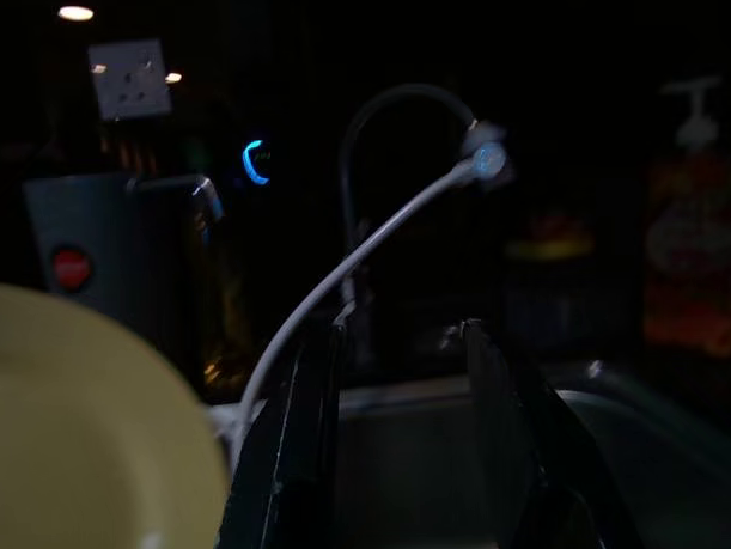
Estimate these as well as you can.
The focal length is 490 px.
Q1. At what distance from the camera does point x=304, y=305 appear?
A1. Point x=304, y=305 sits 44.2 centimetres from the camera.

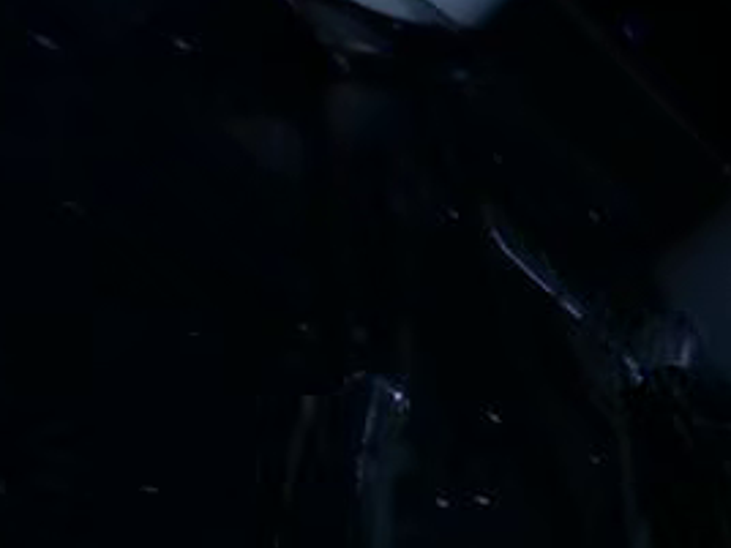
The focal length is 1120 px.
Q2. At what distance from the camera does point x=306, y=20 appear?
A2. Point x=306, y=20 sits 43.0 centimetres from the camera.

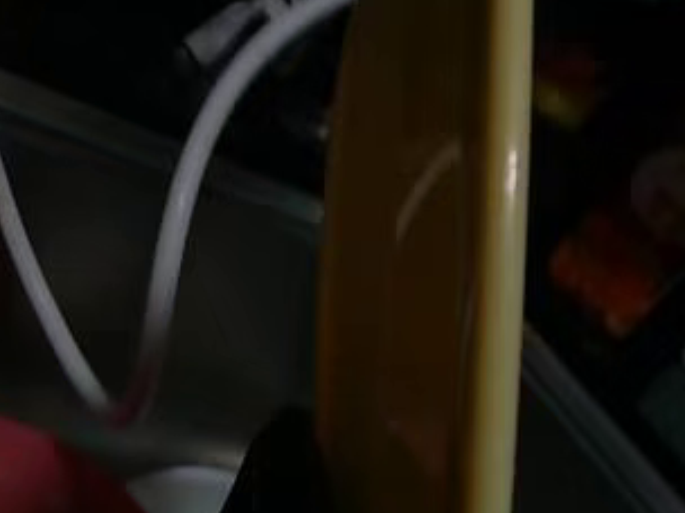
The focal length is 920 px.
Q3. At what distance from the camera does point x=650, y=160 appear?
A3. Point x=650, y=160 sits 70.3 centimetres from the camera.

